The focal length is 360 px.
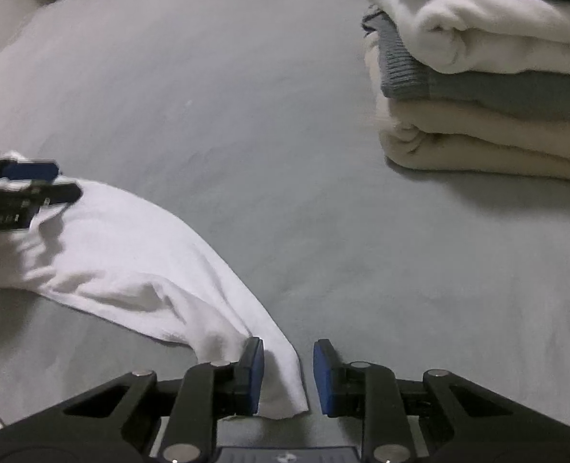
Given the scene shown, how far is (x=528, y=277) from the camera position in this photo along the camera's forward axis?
0.160 meters

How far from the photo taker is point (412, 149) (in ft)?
0.670

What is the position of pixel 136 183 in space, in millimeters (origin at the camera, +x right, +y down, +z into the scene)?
(-111, -37, 251)

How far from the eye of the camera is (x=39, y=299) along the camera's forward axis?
20.5 cm

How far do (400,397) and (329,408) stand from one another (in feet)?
0.074

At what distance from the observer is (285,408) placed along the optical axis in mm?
145

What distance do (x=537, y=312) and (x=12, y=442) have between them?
0.690ft

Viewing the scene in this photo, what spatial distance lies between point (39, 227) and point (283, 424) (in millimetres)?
234

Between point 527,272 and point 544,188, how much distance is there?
7.1cm

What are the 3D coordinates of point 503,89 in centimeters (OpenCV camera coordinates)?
(11.2, -7.7, 15.0)

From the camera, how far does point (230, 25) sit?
416mm

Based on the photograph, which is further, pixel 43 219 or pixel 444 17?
pixel 43 219

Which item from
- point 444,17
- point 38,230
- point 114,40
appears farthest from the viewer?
point 114,40

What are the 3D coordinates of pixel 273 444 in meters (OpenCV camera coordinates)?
(-0.005, 0.093, 0.137)

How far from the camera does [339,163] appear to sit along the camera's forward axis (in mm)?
229

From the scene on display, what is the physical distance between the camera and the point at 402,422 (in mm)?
63

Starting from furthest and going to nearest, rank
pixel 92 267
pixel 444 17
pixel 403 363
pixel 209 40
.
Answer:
pixel 209 40
pixel 92 267
pixel 403 363
pixel 444 17

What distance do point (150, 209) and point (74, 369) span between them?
11.5 centimetres

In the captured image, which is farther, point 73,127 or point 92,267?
point 73,127

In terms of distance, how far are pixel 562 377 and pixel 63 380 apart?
27.2 centimetres

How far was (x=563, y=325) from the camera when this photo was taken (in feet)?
0.458

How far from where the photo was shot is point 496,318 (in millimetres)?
152

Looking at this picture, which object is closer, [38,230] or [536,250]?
[536,250]
